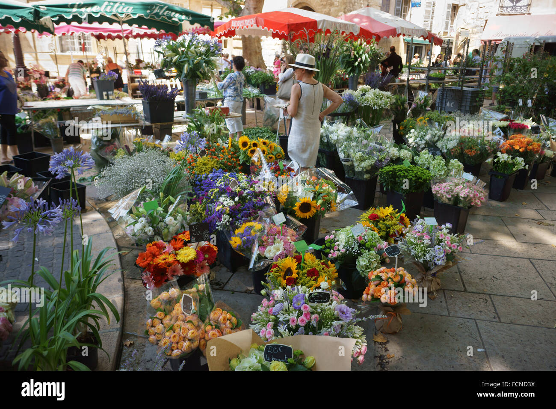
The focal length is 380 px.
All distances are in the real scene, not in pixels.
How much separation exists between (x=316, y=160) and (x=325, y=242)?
241cm

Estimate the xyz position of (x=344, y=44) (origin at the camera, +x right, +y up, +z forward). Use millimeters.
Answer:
(1349, 3262, 7695)

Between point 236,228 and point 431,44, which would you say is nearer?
point 236,228

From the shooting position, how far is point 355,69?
796cm

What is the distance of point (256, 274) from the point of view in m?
2.99

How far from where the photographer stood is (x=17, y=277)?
3154 mm

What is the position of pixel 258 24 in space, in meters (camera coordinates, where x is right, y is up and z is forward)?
(-0.45, 4.16, 8.70)

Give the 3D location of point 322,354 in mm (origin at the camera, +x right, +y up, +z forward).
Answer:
(182, -609, 1531)

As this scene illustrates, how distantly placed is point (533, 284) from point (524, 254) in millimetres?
609

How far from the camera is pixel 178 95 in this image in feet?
31.3

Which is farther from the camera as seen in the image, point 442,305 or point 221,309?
point 442,305

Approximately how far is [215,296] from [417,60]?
24499 millimetres

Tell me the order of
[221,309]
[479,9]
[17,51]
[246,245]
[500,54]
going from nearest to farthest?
[221,309], [246,245], [17,51], [500,54], [479,9]

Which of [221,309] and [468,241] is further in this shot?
[468,241]

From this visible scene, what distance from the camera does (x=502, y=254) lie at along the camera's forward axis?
379cm

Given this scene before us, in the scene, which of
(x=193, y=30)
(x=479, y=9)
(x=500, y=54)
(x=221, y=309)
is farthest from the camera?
(x=479, y=9)

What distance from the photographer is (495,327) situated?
8.95 ft

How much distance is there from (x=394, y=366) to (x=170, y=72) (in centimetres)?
1244

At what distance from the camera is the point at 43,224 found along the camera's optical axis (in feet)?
6.10

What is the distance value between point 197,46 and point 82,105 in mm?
2725

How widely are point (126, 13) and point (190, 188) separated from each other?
4.47m

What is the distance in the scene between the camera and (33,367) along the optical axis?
1.85m

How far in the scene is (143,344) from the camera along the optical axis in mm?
2518
